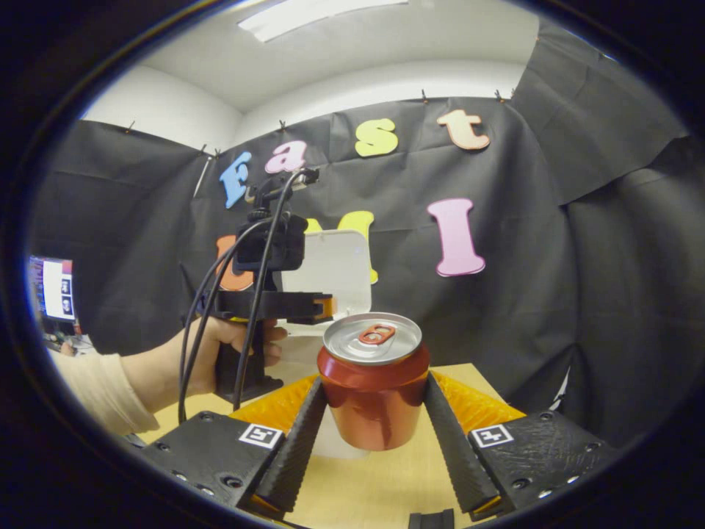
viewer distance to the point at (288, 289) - 20 inches.
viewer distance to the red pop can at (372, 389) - 4 inches.
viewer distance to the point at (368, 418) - 4 inches.
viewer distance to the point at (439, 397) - 4 inches.
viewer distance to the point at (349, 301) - 19 inches.
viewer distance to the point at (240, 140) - 53 inches.
